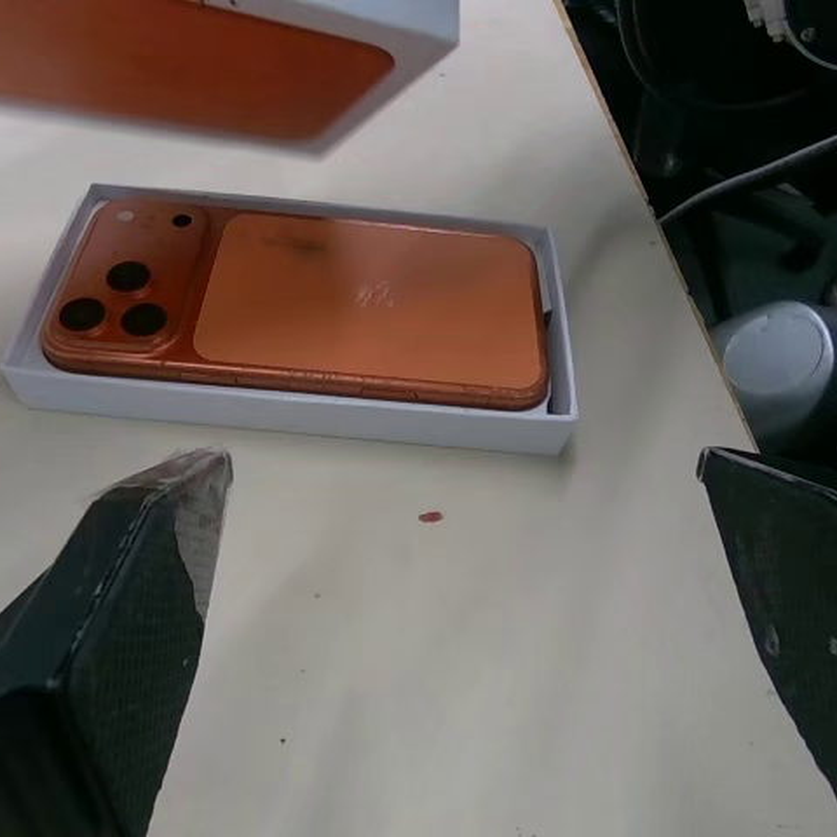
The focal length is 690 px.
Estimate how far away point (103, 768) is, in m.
0.061
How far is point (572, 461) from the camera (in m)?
0.229
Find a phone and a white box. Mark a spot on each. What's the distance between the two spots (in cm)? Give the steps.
Phone: pixel (178, 292), depth ≈ 21.9 cm
White box: pixel (44, 387), depth ≈ 21.2 cm
Gap in the image plane ≈ 5.0 cm
Depth gap = 21.9 − 21.2 = 0.7 cm
Distance = √(gap in the image plane² + depth gap²) = √(5.0² + 0.7²) = 5.0 cm
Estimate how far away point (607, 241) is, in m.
0.292
